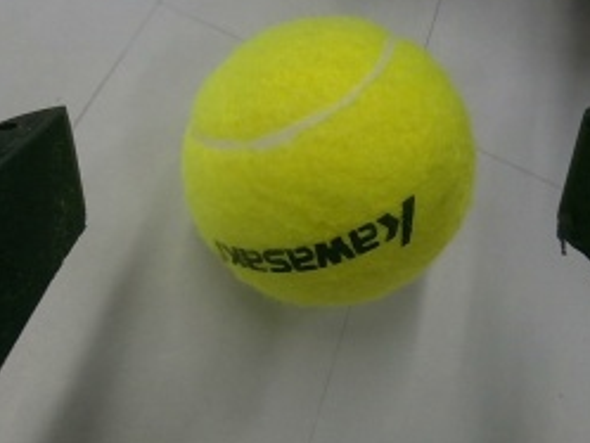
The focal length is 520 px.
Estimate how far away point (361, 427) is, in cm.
13.2
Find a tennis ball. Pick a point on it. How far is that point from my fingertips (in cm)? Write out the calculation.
Where the fingertips would meet: at (311, 150), depth: about 10.8 cm
Tennis ball: at (328, 155), depth: about 9.3 cm
Forward = object depth - fingertip depth = 9.3 - 10.8 = -1.5 cm
Right of the fingertips: about 0.2 cm
Down from the fingertips: about 0.1 cm
Distance = sqrt(forward^2 + right^2 + down^2) = sqrt((-1.5)^2 + 0.2^2 + 0.1^2) = 1.5 cm
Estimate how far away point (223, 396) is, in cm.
12.7
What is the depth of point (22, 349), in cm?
12.1
